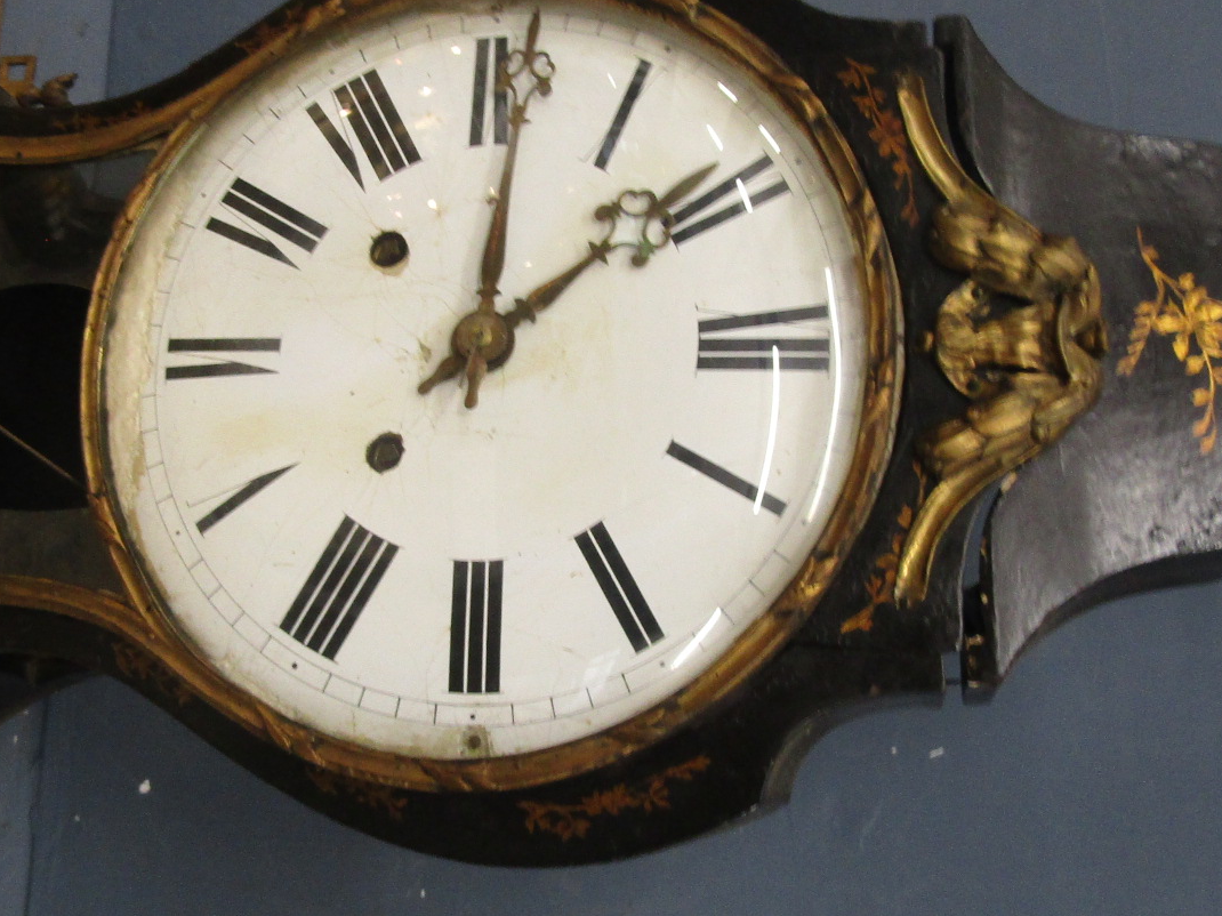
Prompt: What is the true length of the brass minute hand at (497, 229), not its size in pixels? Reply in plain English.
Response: Judging from the image, the brass minute hand at (497, 229) is about 13.0 centimeters long.

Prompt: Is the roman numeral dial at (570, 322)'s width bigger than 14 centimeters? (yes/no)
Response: yes

